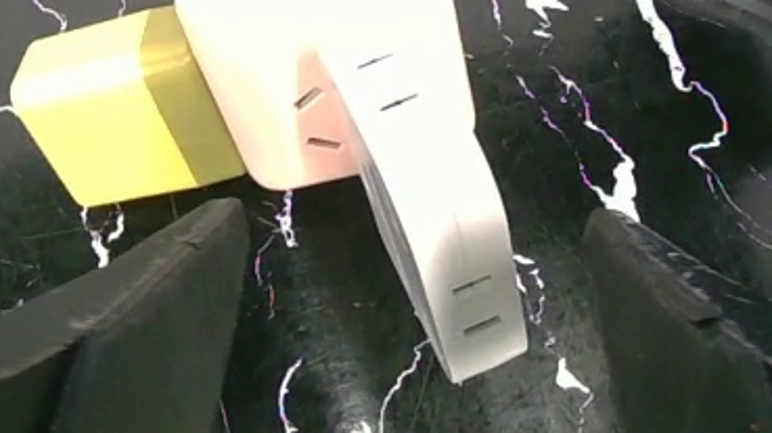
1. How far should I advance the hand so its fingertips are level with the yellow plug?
About 4.1 centimetres, forward only.
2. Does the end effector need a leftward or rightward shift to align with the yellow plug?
Confirmed: left.
